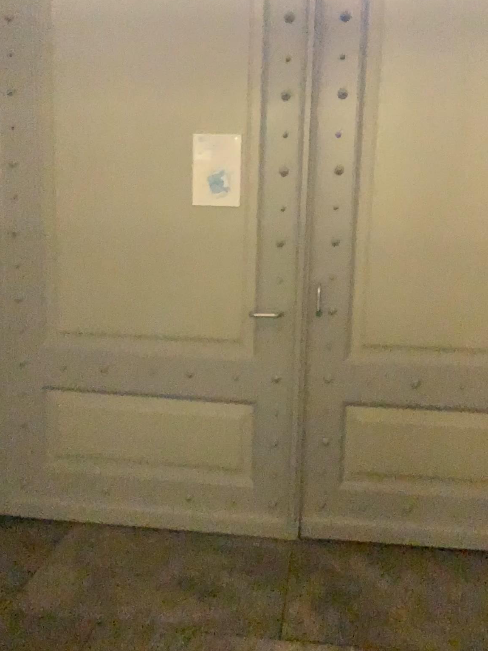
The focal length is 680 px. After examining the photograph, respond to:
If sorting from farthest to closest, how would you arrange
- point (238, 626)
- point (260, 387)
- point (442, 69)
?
point (260, 387) → point (442, 69) → point (238, 626)

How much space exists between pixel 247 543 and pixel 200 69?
2099 mm

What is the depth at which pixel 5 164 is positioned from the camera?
120 inches

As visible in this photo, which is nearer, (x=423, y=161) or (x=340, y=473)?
(x=423, y=161)

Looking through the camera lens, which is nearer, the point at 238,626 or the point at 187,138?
the point at 238,626

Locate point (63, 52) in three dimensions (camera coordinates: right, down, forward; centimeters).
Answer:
(-78, -118, 295)

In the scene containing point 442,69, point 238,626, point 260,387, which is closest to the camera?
point 238,626

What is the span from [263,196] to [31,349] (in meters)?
1.29

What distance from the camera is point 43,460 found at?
328 centimetres

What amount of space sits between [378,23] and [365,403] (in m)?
1.61

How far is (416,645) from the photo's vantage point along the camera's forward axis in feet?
8.05

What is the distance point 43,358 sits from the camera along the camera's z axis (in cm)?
320

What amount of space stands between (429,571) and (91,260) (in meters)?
2.01

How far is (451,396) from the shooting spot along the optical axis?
2.99 m

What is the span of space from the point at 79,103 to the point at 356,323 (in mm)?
1544

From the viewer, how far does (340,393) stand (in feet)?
9.99

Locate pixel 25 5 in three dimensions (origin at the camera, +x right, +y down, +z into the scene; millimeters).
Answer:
(-939, -1374, 2927)

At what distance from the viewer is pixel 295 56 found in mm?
2809

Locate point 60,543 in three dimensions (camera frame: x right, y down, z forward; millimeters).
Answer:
(-833, 987, 3141)

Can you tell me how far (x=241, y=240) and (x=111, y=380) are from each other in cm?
89

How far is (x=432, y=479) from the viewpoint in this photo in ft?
10.1

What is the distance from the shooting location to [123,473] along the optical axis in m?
3.24

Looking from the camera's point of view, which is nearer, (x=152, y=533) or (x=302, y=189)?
(x=302, y=189)
